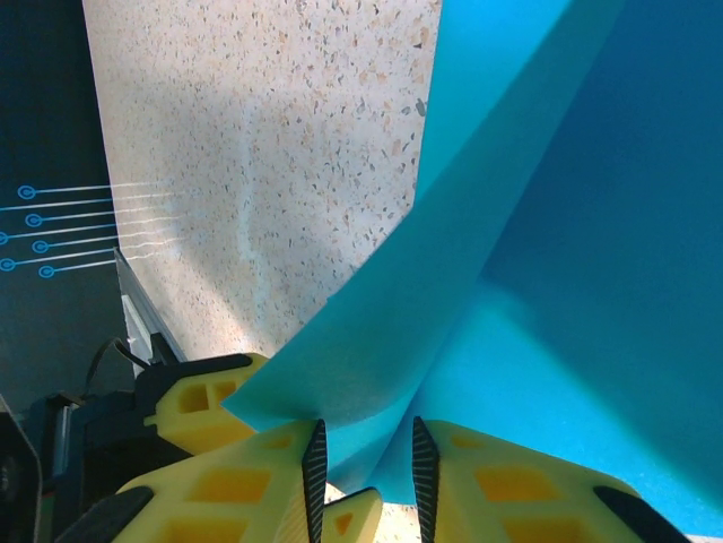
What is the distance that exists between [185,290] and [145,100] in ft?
0.505

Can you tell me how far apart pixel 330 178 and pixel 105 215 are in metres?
0.559

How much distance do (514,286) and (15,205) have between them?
2.115ft

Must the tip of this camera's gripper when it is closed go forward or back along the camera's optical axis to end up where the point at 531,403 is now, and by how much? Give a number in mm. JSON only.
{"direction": "forward", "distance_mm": 18}

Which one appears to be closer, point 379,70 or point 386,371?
point 386,371

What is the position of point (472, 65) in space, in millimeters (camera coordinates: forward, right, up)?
(107, 27, 51)

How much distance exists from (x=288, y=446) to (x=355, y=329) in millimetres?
23

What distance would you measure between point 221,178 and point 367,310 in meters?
0.200

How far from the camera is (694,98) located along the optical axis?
74 mm

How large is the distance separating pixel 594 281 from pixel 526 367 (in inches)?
1.15

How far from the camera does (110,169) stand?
532mm

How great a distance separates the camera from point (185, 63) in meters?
0.261

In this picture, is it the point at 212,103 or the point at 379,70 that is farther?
the point at 212,103

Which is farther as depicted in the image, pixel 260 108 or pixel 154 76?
pixel 154 76

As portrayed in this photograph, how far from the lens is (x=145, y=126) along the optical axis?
36.3 centimetres

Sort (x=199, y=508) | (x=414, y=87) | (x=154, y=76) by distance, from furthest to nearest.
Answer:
1. (x=154, y=76)
2. (x=414, y=87)
3. (x=199, y=508)

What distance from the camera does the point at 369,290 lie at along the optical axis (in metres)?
0.078

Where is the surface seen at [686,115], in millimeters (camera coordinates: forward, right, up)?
(75, 56, 28)

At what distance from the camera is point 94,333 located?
66.5 cm

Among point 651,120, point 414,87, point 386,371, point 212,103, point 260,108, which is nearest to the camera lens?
point 651,120

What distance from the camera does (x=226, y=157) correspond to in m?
0.240

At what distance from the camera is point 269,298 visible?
23.2cm

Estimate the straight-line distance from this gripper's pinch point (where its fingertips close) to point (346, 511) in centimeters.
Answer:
5.4

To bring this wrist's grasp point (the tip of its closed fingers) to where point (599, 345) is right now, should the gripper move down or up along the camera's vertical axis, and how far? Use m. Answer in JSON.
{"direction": "up", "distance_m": 0.020}

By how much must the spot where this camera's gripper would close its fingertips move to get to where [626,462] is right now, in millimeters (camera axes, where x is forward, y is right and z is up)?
(3, 56, -6)

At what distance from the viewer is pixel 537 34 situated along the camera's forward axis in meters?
0.093

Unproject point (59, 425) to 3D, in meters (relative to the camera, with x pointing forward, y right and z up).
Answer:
(0.149, -0.103, -0.051)
